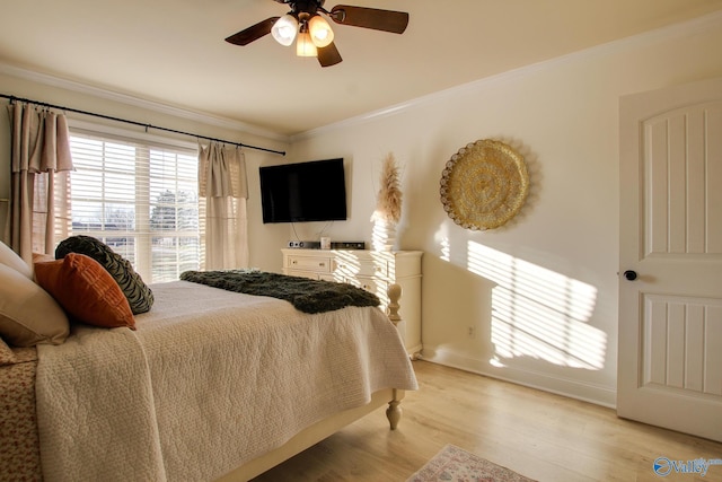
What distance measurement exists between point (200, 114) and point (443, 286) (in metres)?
3.08

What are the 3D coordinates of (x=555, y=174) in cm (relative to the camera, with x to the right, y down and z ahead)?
(147, -50, 280)

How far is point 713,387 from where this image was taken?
209 cm

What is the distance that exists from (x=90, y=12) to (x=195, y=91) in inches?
47.1

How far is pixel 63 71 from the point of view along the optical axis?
2.93m

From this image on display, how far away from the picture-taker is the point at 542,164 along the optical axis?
9.41ft

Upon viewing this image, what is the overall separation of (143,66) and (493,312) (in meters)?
3.40

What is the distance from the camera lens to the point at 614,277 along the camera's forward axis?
2543 millimetres

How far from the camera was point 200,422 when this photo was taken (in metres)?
1.30

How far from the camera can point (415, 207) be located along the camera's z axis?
143 inches

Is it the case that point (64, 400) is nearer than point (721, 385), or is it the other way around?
point (64, 400)

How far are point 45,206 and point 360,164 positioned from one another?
2.81 metres

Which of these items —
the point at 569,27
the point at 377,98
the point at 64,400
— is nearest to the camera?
the point at 64,400

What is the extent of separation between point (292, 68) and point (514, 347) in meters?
2.84

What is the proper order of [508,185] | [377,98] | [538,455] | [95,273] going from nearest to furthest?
[95,273] → [538,455] → [508,185] → [377,98]

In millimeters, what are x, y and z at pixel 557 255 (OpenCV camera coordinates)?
(1474, 110, 2781)

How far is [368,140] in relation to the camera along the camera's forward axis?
13.3 feet

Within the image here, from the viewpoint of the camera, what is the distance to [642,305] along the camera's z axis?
7.58ft

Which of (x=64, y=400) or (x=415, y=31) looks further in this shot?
(x=415, y=31)

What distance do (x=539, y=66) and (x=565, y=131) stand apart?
552 mm

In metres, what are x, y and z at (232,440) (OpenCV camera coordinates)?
(-0.47, 0.74, 1.38)

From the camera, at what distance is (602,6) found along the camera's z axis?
212 cm

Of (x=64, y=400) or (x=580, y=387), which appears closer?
(x=64, y=400)
